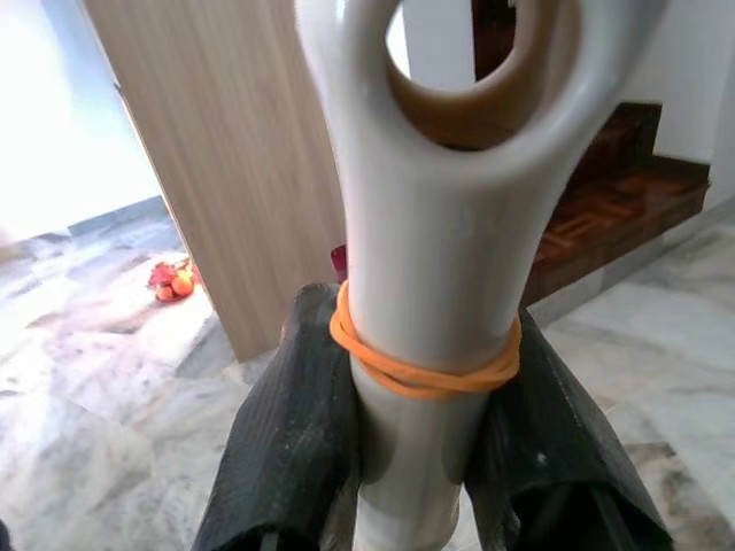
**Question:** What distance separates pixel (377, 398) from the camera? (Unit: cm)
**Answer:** 6 centimeters

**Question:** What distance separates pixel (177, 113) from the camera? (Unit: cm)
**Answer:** 98 centimeters

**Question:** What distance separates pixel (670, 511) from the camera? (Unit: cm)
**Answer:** 80 centimeters

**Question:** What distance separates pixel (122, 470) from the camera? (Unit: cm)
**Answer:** 106 centimeters

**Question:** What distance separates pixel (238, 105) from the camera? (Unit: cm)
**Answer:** 103 centimeters

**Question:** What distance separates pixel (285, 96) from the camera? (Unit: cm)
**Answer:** 106 centimeters

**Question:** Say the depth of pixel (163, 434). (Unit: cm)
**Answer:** 114 centimeters

